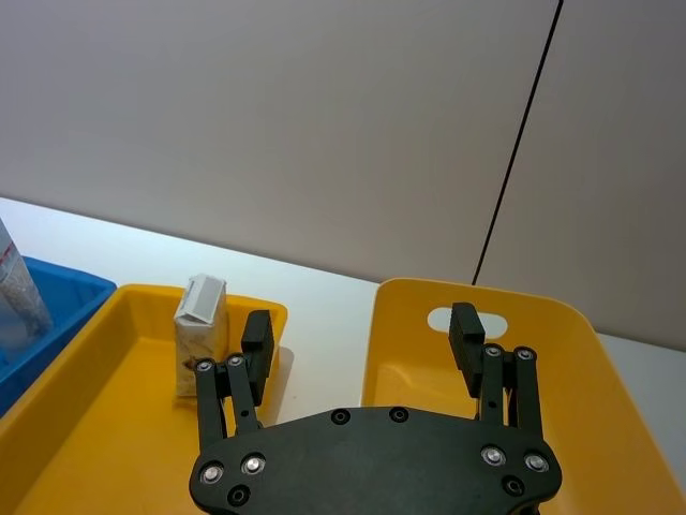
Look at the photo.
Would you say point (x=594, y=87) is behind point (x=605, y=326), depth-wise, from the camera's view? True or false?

False.

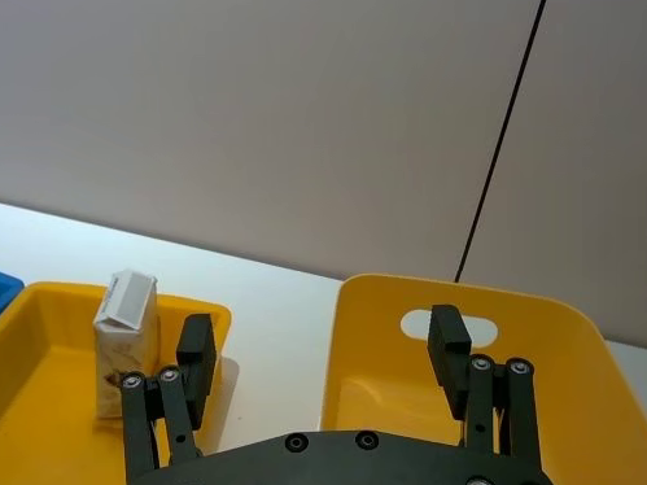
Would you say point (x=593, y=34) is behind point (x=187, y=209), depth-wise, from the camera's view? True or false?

False.

